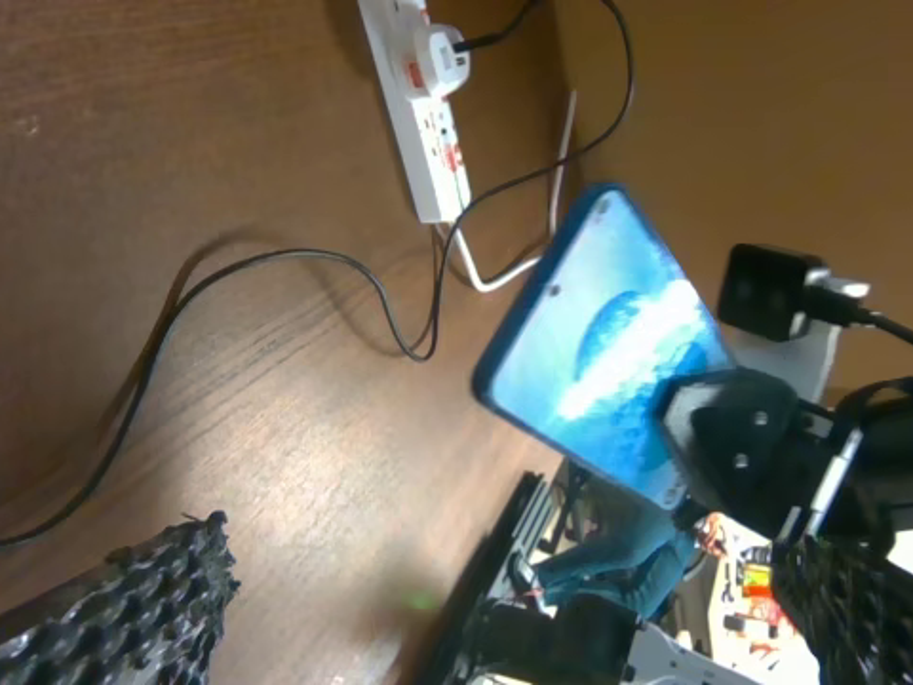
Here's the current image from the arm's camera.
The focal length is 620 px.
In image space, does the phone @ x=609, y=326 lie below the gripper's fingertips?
no
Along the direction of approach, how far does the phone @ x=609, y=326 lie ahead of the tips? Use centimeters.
10.8
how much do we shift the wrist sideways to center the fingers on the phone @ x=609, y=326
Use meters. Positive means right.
+0.028
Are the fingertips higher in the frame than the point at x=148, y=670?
yes
